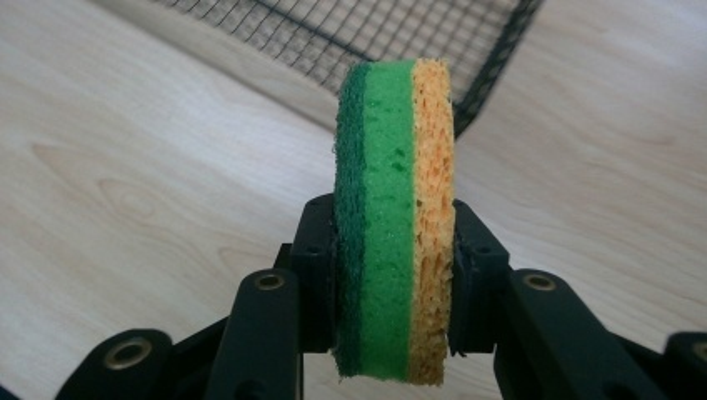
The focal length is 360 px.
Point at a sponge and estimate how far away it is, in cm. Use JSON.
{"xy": [394, 192], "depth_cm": 7.8}
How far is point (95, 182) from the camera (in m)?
0.24
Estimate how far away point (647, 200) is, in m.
0.24
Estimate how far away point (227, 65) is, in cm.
26.4
